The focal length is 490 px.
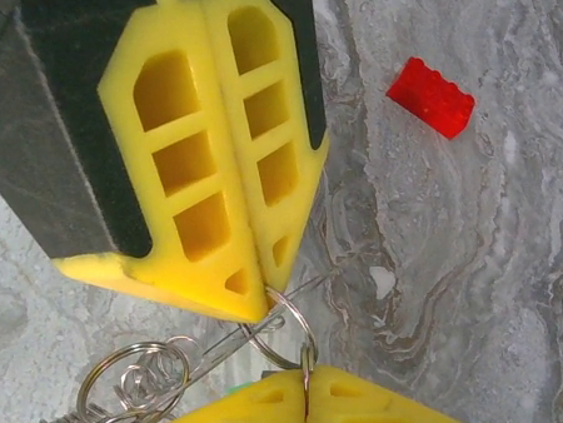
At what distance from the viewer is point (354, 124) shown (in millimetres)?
355

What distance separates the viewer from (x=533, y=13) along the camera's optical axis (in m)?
0.481

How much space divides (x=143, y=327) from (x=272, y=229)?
190 millimetres

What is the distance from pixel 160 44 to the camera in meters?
0.069

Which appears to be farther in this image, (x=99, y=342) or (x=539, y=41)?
(x=539, y=41)

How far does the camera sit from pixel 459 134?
38.5 cm

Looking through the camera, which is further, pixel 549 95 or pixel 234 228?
pixel 549 95

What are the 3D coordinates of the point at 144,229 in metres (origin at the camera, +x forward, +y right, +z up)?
(0.073, -0.020, -0.003)

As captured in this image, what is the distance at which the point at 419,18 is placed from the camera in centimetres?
42.1

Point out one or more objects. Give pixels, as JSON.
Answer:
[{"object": "thin keyring", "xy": [285, 327]}]

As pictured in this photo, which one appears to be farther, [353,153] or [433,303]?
[353,153]

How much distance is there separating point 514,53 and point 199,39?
0.456 meters

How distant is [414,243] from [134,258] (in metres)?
0.285

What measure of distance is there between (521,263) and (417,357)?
12.0 centimetres

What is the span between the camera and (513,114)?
415 mm

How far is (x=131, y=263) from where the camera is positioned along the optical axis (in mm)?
73

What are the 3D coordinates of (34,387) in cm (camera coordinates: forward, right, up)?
(23.6, -11.8, -8.4)

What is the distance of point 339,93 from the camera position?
36.1cm
